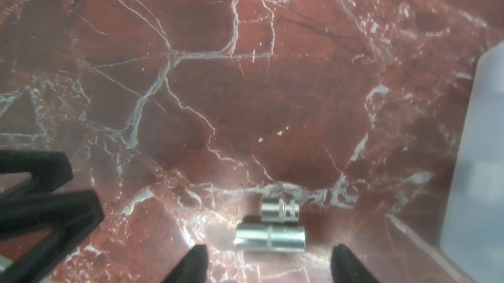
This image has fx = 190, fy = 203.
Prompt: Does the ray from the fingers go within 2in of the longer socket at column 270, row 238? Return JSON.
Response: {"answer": true}

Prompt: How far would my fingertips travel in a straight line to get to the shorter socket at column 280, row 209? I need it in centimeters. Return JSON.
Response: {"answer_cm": 4.0}

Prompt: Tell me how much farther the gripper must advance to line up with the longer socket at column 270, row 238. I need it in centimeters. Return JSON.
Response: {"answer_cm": 2.8}

